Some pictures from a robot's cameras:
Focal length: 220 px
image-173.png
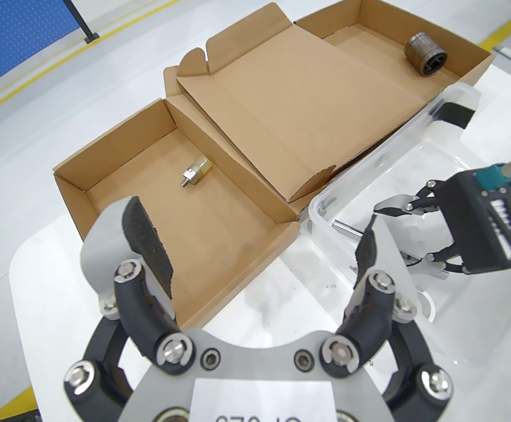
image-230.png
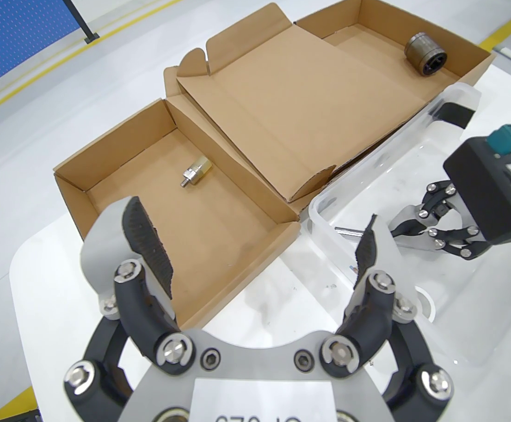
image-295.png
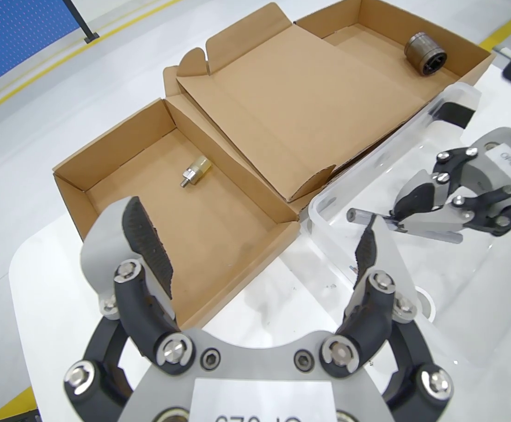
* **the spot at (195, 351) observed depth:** 6.3cm.
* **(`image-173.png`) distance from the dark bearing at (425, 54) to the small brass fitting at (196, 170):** 48.2cm.
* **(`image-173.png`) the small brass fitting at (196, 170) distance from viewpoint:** 35.0cm.
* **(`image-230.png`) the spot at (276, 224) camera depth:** 32.5cm.
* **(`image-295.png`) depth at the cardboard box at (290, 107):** 34.7cm.
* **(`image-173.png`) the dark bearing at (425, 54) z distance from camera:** 39.1cm.
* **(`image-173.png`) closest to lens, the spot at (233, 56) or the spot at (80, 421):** The spot at (80, 421).
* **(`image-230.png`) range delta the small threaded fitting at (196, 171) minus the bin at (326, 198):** 10.7cm.
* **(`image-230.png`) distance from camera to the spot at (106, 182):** 38.6cm.
